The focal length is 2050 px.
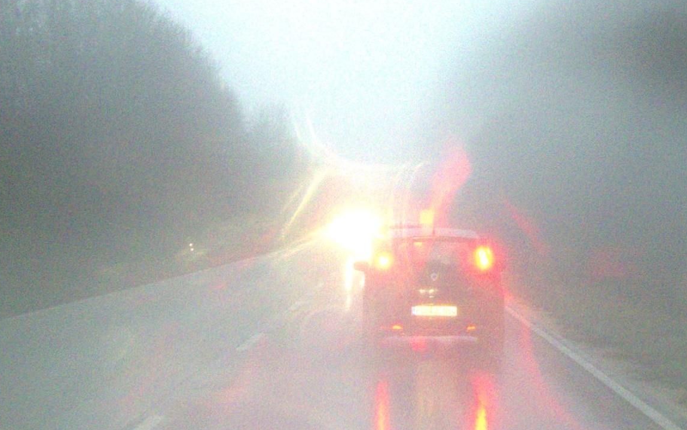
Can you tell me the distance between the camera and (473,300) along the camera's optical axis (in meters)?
22.8

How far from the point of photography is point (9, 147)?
172ft

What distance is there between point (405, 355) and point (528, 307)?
4.83 feet

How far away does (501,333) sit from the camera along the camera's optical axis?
22.9m

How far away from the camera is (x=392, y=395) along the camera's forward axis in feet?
74.5

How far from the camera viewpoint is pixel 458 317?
22.8 metres

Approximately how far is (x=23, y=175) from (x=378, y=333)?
3090cm

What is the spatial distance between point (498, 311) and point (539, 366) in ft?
2.49

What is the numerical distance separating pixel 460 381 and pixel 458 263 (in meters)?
1.30

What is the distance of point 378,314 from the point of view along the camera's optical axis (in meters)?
22.8

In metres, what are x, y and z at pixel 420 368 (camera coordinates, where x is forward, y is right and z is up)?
(22.84, 0.86, -1.70)

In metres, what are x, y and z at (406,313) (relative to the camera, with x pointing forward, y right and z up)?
(22.91, 0.70, -1.10)

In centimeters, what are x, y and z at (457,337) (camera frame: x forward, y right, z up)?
(2284, 127, -136)

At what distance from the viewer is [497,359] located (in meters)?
22.9

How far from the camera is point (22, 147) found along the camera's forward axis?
52.6m

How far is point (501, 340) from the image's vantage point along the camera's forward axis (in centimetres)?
2288

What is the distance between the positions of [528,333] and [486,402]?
0.89 m

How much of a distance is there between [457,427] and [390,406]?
2.60ft
